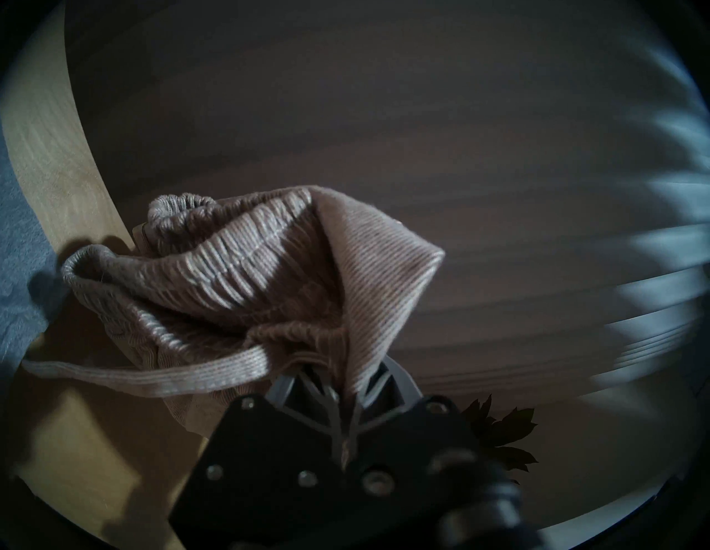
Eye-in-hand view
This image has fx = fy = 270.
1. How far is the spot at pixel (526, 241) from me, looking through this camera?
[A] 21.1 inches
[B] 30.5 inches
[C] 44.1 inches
[B] 30.5 inches
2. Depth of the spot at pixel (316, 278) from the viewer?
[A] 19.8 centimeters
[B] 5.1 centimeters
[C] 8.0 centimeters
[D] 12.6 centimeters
[D] 12.6 centimeters
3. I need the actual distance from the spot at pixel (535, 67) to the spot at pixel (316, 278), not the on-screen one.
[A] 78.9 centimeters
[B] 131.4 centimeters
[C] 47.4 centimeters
[A] 78.9 centimeters
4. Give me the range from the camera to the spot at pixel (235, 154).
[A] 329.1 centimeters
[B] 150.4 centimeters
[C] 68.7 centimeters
[C] 68.7 centimeters
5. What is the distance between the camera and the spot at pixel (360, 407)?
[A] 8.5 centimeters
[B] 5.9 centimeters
[A] 8.5 centimeters
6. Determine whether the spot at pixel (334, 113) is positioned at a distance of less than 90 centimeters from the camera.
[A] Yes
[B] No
[A] Yes
